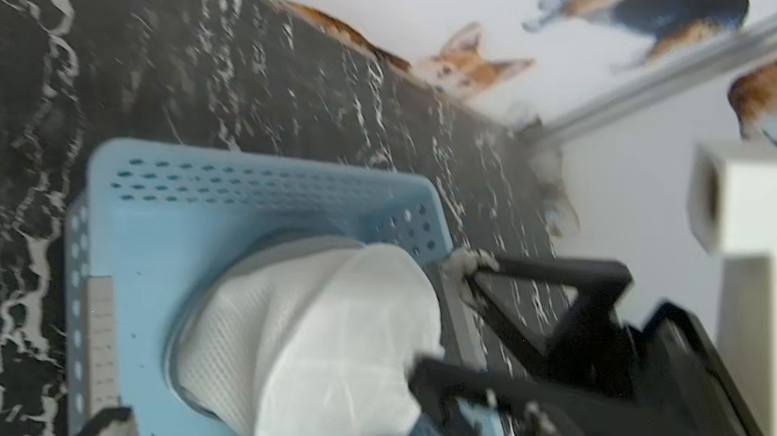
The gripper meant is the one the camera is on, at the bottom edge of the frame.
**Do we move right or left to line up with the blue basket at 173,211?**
Left

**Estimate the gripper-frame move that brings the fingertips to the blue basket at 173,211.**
Left: 4.2 inches, down: 4.1 inches, forward: 8.9 inches

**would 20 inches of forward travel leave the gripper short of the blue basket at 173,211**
No

